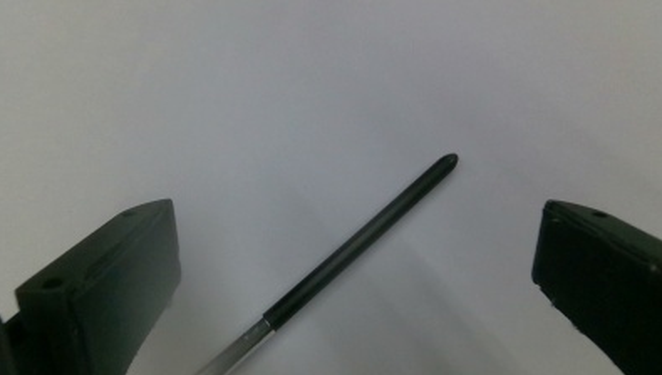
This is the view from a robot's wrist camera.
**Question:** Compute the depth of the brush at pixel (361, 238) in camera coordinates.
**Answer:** Looks like 14.2 cm.

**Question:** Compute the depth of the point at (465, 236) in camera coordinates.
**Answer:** Looks like 14.8 cm.

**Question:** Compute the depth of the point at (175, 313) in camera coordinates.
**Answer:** Looks like 13.2 cm.

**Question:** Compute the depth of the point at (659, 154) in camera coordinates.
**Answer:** Looks like 16.6 cm.

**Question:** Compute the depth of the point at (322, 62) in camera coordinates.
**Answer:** Looks like 18.3 cm.

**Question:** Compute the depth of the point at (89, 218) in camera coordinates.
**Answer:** Looks like 14.6 cm.

